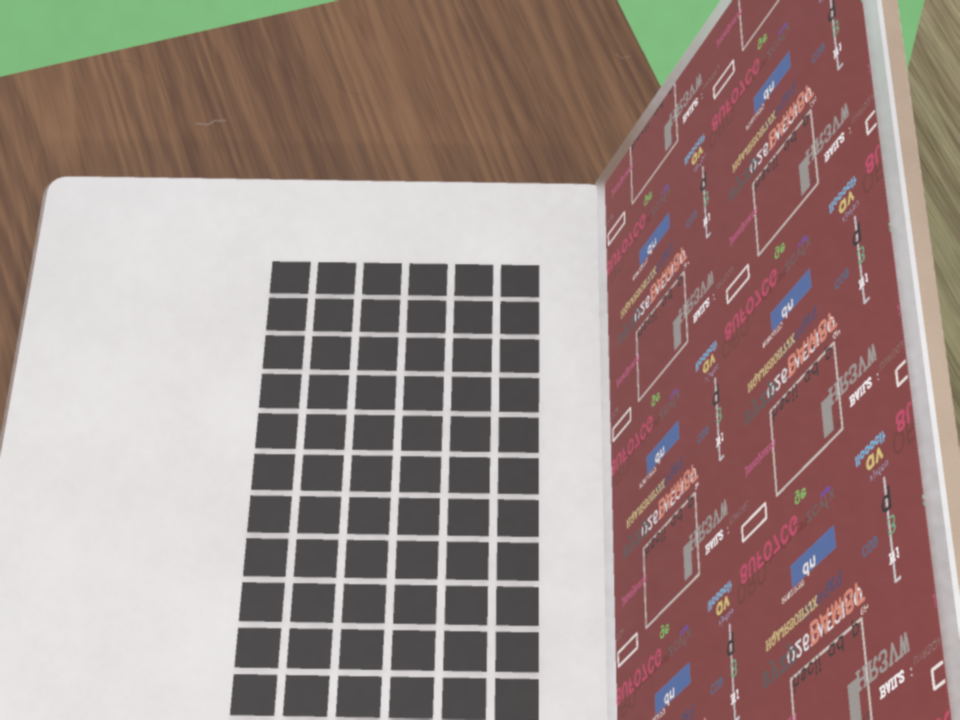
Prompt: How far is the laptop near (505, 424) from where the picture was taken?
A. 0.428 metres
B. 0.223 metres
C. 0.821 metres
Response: C.

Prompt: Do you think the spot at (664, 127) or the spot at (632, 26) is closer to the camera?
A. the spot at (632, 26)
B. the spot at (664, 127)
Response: B.

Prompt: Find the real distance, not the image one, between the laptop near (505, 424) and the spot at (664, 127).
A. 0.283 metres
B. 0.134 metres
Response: B.

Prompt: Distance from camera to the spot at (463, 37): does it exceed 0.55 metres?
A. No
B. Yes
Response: B.

